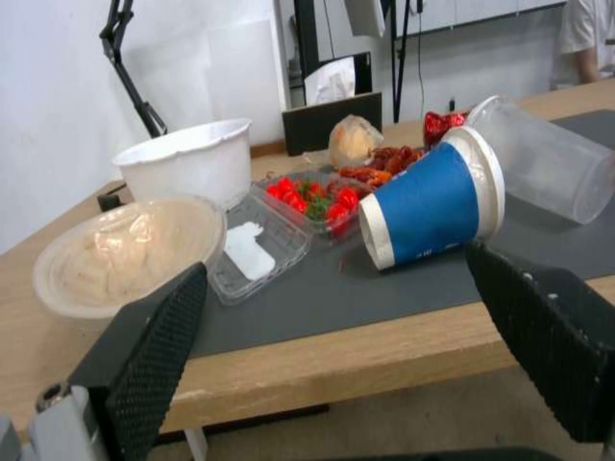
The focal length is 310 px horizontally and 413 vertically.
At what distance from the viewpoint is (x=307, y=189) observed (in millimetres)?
427

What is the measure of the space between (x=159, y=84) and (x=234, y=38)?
0.686 feet

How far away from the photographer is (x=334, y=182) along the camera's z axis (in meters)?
0.440

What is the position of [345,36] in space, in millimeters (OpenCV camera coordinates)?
(301, -1217, 2523)

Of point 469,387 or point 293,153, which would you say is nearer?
point 293,153

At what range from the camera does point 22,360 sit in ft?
0.924

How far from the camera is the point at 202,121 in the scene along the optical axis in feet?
2.568

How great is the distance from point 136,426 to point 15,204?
1027 millimetres

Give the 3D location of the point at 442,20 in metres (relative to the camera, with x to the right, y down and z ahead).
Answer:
(1.017, -1.227, 2.335)

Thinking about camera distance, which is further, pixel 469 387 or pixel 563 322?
pixel 469 387

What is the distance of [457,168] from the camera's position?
26.7 cm

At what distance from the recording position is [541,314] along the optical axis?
0.258 feet

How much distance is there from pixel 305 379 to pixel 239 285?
0.121m

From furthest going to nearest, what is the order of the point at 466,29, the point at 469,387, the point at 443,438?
1. the point at 466,29
2. the point at 469,387
3. the point at 443,438

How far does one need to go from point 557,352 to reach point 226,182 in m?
0.442

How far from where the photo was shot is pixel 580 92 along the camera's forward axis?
72.2cm

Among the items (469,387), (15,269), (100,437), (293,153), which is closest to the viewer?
(100,437)

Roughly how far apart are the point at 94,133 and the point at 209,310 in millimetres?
694

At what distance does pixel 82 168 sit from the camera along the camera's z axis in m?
0.790

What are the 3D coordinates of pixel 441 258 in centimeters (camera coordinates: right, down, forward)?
(12.5, 1.6, 29.2)

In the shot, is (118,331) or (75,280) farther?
(75,280)

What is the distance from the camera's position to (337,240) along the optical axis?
1.153 feet

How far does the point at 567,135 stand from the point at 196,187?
44.1cm
